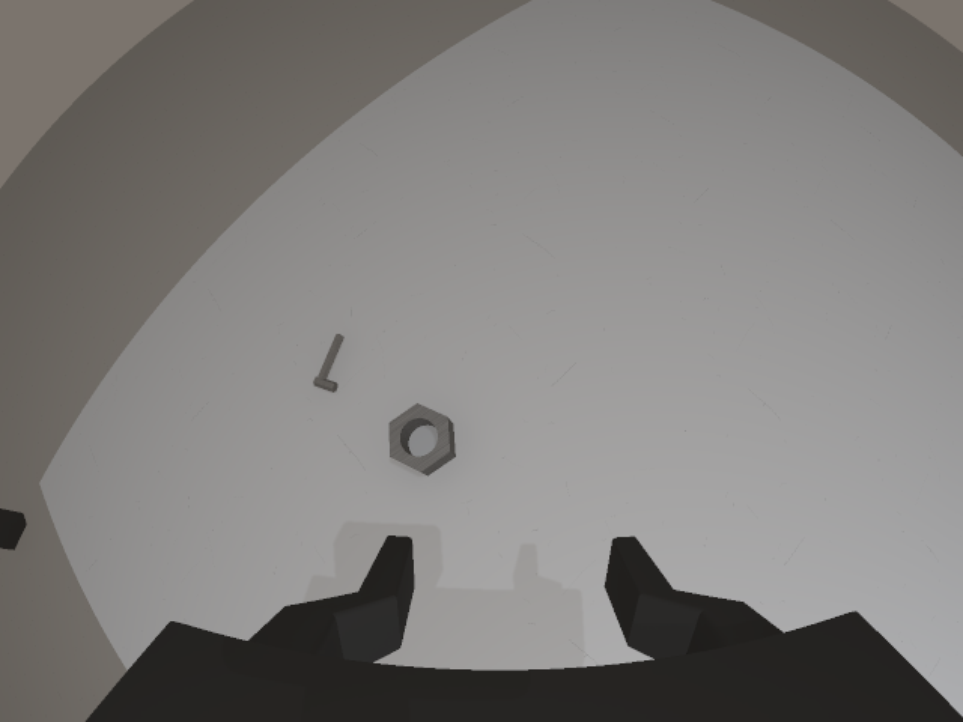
Prompt: Can you tell which is nearer the fingertips, the hex key or the nut? Use a full sentence.
Response: Comparing the hex key with the nut, the fingertips are nearer to the nut.

Prompt: how much up/down does the arm need to go, in the gripper frame, to face the spot at pixel [328, 333] straight on
Answer in cm. Round it. Use a full sentence.
Response: For the arm to point straight at the spot at pixel [328, 333], its up/down shift in the gripper's own frame is 5 centimeters up.

Prompt: Find the left/right offset of the spot at pixel [328, 333] relative to the tips of the gripper. Answer in cm. Round it. Use a full sentence.
Response: The sideways correction needed to align the end effector with the spot at pixel [328, 333] is 11 centimeters to the left.

Prompt: side-to-side offset of the spot at pixel [387, 131] from fingertips
Answer in cm. Round it. Use a full sentence.
Response: The lateral shift required before the jaws line up with the spot at pixel [387, 131] is 9 centimeters to the left.

Prompt: the depth at the spot at pixel [328, 333]? Answer in cm. Round it. Use a full sentence.
Response: The spot at pixel [328, 333] is at a depth of 28 centimeters.

Prompt: how far till the fingertips are even with the spot at pixel [387, 131]
Answer in cm. Round it. Use a full sentence.
Response: The gripper's remaining advance to be level with the spot at pixel [387, 131] is 26 centimeters.

Prompt: how far to the spot at pixel [530, 488] from the fingertips
Answer in cm. Round it. Use a full sentence.
Response: The Euclidean distance from the gripper fingertips to the spot at pixel [530, 488] is 11 centimeters.

